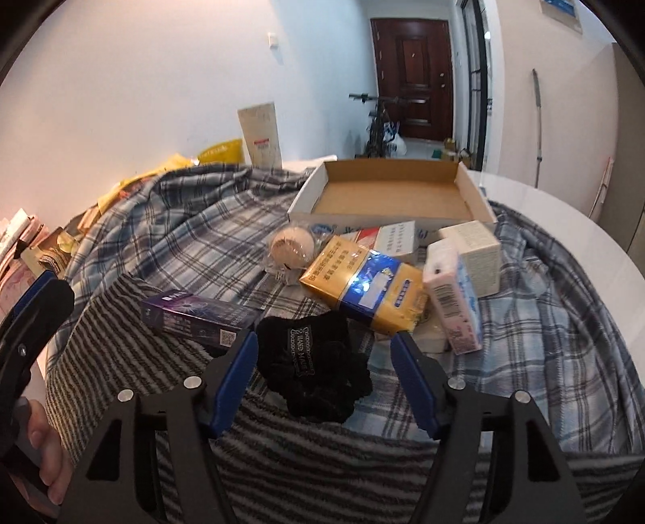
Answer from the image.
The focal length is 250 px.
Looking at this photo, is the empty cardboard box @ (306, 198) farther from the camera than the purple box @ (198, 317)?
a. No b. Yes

b

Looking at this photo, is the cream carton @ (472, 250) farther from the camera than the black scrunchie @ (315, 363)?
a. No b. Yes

b

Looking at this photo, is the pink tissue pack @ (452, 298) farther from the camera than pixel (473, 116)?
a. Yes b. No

b

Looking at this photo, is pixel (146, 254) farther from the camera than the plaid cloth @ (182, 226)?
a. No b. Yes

a

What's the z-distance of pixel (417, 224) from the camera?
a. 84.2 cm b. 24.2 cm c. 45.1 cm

b

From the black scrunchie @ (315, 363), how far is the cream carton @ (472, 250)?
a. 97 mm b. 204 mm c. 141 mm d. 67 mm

c

